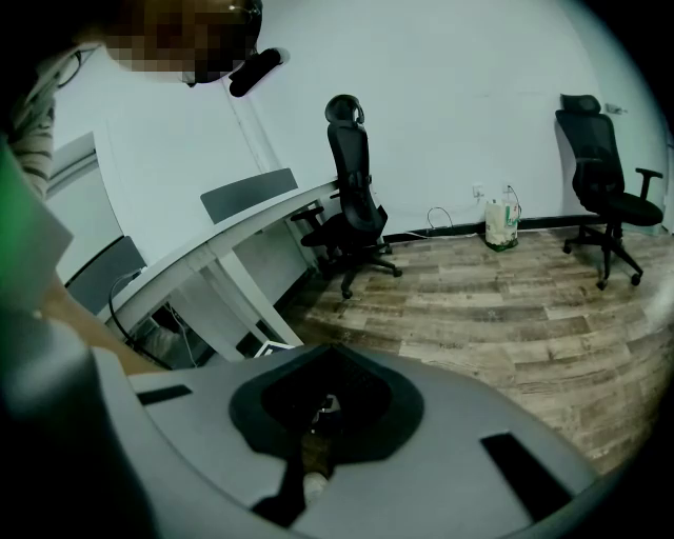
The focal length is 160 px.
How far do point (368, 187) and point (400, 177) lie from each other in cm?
48.1

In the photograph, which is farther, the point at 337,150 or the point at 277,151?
the point at 277,151

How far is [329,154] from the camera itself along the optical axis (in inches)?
46.87

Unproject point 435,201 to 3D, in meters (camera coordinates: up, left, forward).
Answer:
(0.536, -0.821, 1.126)

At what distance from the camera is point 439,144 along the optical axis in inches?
34.15

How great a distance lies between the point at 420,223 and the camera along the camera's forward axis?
1286mm

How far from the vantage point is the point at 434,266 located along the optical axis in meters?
1.010

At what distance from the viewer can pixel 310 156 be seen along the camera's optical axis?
1.241m

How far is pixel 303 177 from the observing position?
1.378m

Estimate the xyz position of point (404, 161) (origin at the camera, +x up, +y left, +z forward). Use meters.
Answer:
(0.820, -0.543, 1.049)

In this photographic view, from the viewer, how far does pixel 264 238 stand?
3.928ft

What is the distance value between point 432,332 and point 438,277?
40.8cm

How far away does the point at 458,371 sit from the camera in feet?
1.507

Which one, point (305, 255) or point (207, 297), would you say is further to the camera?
point (305, 255)

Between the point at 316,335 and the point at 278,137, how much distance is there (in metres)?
1.702

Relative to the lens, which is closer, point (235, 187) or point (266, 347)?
point (266, 347)

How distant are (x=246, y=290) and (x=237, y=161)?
44.89 inches
